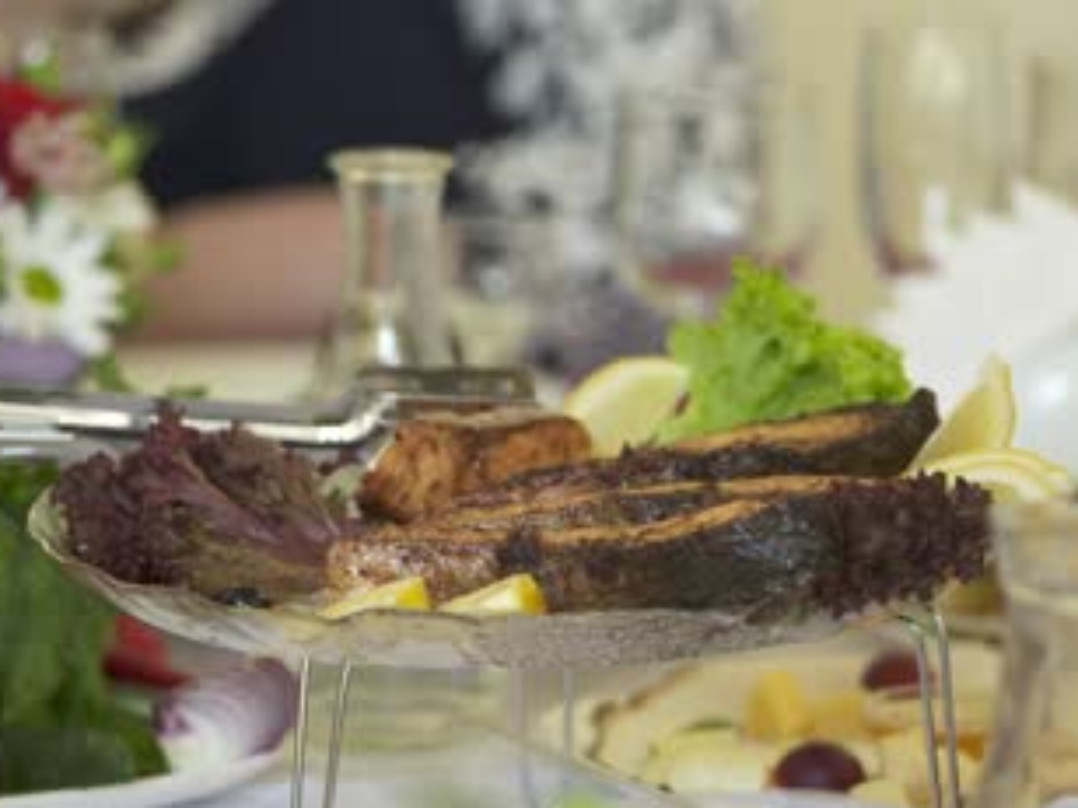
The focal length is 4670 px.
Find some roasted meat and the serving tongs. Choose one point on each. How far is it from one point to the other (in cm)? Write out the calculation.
Roasted meat: at (708, 547), depth ≈ 139.5 cm
Serving tongs: at (288, 424), depth ≈ 161.9 cm
Gap across the image ≈ 13.0 cm
Depth gap = 161.9 - 139.5 = 22.4 cm
Straight-line distance = sqrt(gap across the image^2 + depth gap^2) = sqrt(13.0^2 + 22.4^2) = 25.9 cm
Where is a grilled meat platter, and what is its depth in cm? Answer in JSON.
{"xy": [544, 515], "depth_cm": 145.1}
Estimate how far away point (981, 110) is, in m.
2.906
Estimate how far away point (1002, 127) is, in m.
2.894
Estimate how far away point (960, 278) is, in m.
2.100
